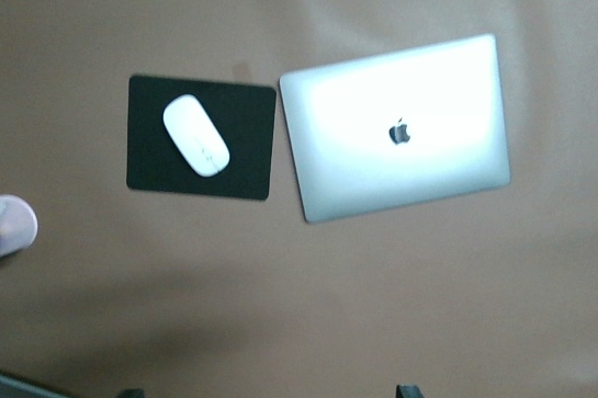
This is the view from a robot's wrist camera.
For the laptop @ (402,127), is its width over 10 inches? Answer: no
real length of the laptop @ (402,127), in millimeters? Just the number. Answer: 304
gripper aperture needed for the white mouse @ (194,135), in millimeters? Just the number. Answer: 59
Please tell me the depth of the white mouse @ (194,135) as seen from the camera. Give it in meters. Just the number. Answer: 0.584
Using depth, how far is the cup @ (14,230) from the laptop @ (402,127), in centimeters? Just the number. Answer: 55.9
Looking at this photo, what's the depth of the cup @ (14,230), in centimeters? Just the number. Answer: 58.3
